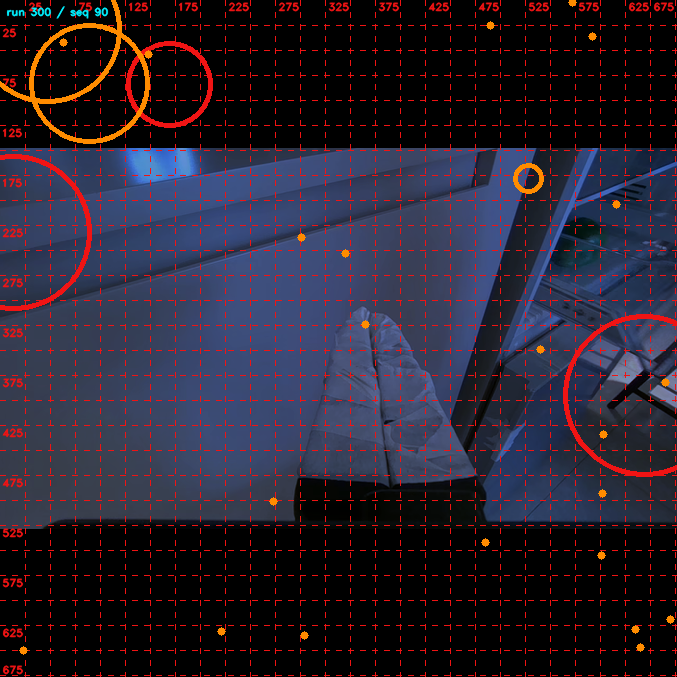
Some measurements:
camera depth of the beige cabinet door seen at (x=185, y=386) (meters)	0.255
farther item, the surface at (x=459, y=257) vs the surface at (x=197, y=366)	surface at (x=459, y=257)
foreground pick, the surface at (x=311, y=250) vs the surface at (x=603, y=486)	surface at (x=311, y=250)
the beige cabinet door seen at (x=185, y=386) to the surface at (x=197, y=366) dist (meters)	0.019
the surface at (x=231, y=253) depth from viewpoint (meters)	0.224
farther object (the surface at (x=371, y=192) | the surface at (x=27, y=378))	surface at (x=371, y=192)
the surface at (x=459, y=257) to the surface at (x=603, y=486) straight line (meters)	1.163
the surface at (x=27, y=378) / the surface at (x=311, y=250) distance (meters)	0.188
